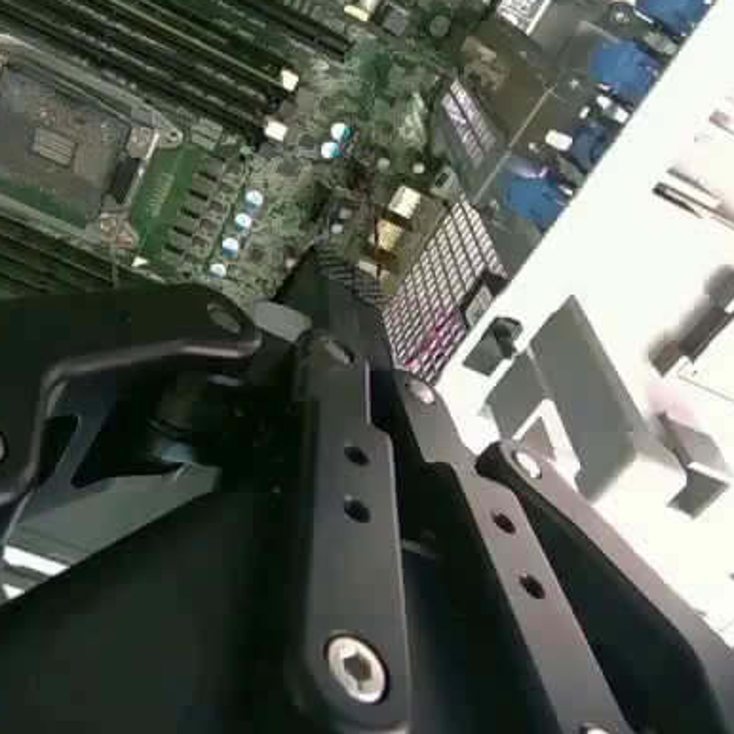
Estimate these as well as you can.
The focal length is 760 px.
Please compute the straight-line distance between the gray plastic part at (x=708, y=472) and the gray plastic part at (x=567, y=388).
Around 13.0 centimeters.

